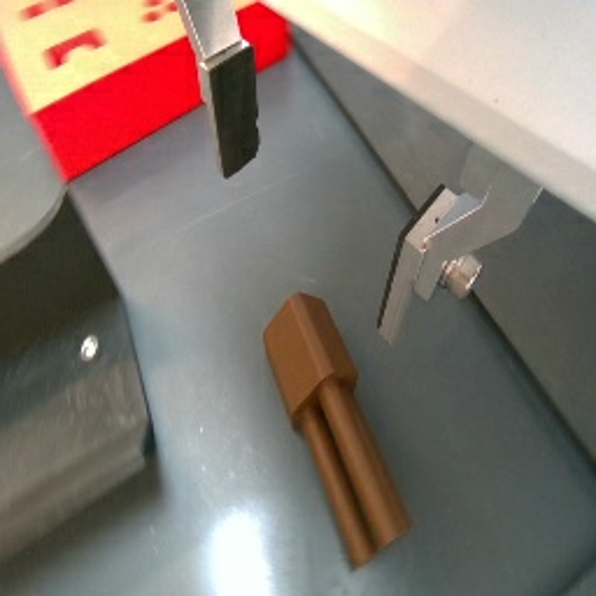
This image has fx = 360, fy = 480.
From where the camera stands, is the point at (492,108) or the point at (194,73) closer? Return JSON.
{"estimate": "point at (492,108)"}

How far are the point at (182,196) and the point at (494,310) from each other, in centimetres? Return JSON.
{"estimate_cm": 22.8}

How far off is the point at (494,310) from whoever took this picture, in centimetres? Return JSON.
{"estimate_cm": 22.3}

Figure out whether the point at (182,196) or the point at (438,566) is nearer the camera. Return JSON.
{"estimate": "point at (438,566)"}

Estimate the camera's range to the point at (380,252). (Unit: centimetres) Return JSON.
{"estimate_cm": 25.7}

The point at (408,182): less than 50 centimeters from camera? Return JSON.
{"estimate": true}

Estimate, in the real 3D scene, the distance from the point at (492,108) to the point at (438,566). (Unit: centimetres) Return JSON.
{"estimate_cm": 17.0}

